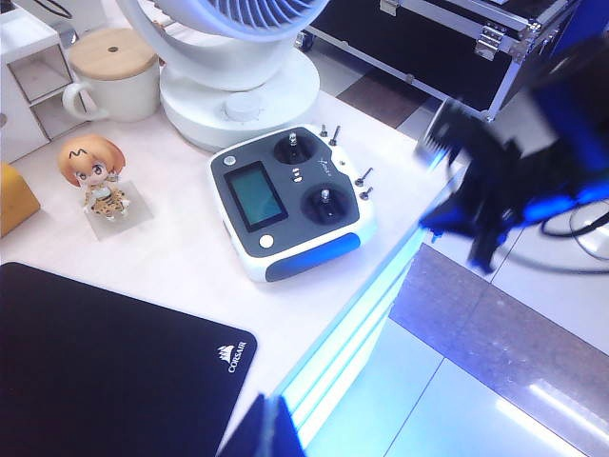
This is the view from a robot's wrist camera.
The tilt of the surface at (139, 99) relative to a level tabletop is 80°.
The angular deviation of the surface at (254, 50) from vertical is 54°.
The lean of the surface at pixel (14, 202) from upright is 2°.
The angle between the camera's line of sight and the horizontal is 53°.
